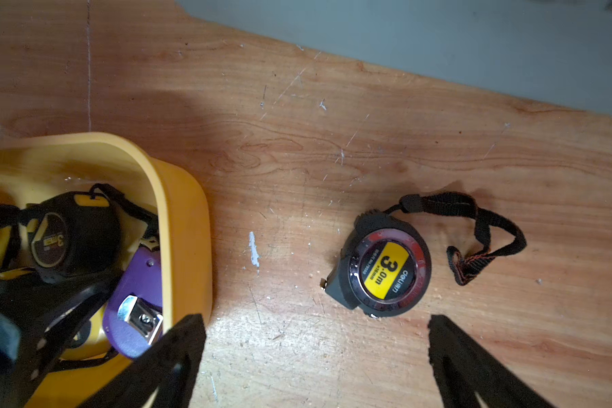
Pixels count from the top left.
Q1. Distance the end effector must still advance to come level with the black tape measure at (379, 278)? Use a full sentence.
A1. The fingertips would come level with the black tape measure at (379, 278) after a forward move of 0.048 m.

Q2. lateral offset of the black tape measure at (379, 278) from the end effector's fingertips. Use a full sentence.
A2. The left/right displacement of the black tape measure at (379, 278) relative to the tool tip is 0.037 m right.

